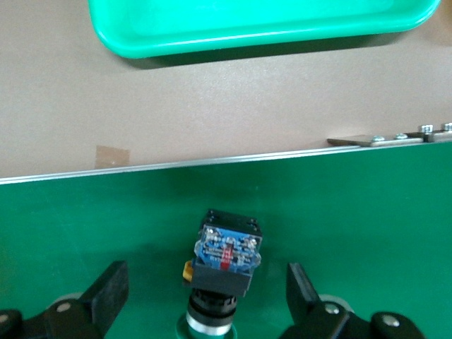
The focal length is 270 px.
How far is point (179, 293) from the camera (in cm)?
18.1
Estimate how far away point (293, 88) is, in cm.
22.7
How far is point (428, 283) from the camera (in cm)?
18.2
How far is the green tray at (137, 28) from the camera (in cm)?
19.6
